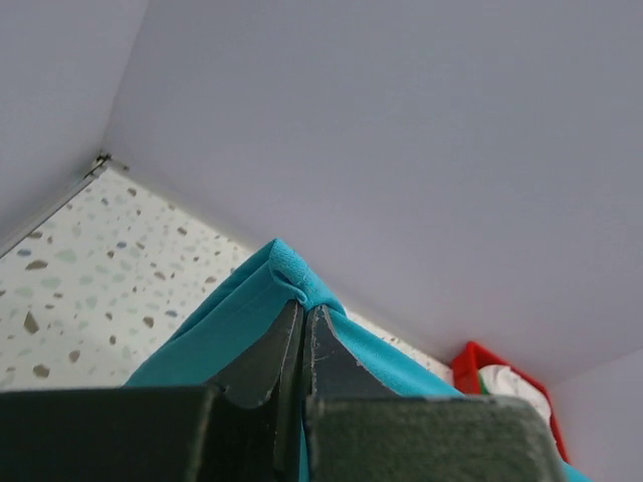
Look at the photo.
- Estimate how far from the lens the spot at (x=352, y=305) is. In centimetres, please. Answer in JSON.
- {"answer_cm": 92.4}
- camera-to-spot at (x=229, y=260) minus camera-to-spot at (x=86, y=55)? In centimetres, please. Answer in JSON.
- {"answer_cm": 25.4}
- Give me the depth of the spot at (x=229, y=371). In centimetres, please. Answer in JSON.
- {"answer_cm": 8.2}
- The spot at (x=122, y=227) closer than 29 cm to the lens? Answer in JSON.
- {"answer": false}
- Could you estimate how far the spot at (x=478, y=108) is from the camera? In centimetres, please. Answer in JSON.
- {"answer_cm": 61.0}
- The spot at (x=487, y=228) — depth? In centimetres, please. Answer in JSON.
- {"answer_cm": 74.4}
